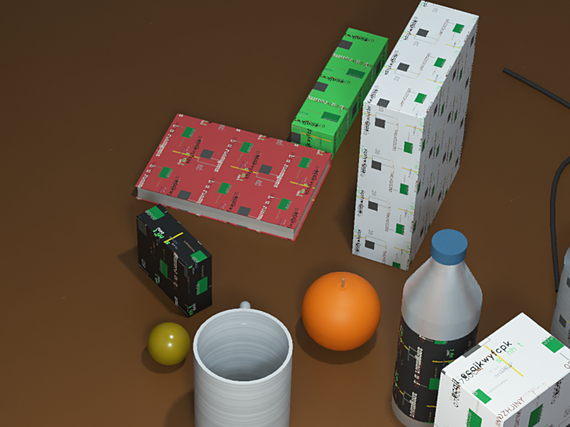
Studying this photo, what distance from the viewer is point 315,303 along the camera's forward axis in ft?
5.619

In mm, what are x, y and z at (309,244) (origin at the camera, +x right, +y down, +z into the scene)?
(25, 31, 1846)

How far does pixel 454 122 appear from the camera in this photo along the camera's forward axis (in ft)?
5.983

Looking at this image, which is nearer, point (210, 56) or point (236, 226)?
point (236, 226)

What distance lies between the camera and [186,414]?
66.61 inches

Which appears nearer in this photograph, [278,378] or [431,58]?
[278,378]

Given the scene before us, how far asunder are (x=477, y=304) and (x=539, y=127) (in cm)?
43.7

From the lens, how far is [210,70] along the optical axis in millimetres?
2026

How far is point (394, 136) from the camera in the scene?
1707 mm

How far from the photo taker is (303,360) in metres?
1.740

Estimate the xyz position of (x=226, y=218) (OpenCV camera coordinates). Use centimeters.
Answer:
(-5.9, 0.5, 186.1)

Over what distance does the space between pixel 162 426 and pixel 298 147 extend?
0.375 metres

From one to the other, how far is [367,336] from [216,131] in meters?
0.326

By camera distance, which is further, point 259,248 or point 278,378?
point 259,248

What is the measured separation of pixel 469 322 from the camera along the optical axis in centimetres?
158.6

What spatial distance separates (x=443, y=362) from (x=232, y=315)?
19.1 centimetres

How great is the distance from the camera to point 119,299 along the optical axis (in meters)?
1.788
